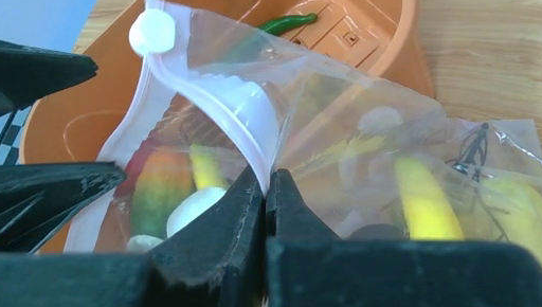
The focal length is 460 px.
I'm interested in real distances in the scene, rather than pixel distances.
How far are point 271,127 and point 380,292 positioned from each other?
110 millimetres

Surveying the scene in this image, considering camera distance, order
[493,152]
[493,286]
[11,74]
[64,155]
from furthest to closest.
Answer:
1. [64,155]
2. [493,152]
3. [11,74]
4. [493,286]

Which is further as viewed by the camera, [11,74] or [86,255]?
[11,74]

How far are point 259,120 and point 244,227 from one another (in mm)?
52

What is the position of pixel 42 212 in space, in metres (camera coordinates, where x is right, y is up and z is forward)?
(-0.109, -0.028, 0.223)

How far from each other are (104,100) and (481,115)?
0.402m

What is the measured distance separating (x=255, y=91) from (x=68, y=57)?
18.2cm

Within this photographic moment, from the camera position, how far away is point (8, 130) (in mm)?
766

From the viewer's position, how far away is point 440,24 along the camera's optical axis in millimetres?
465

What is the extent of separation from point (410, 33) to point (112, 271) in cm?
28.7

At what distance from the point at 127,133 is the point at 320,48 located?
12.89 inches

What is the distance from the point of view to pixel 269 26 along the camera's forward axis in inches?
21.02

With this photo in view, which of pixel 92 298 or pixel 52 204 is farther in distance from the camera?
pixel 52 204

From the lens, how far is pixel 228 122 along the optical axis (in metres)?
0.141

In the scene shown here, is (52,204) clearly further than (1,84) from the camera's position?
No

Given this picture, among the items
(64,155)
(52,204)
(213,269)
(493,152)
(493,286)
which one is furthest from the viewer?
(64,155)

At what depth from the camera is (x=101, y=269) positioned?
0.034 m

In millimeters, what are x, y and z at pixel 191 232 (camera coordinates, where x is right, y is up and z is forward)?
(-16, -15, 92)

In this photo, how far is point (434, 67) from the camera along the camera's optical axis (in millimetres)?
453

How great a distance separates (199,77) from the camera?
0.502 feet

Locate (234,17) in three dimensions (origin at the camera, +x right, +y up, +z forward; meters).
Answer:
(-0.043, 0.161, 0.527)

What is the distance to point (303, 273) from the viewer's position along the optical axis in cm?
3.3

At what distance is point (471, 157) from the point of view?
360mm
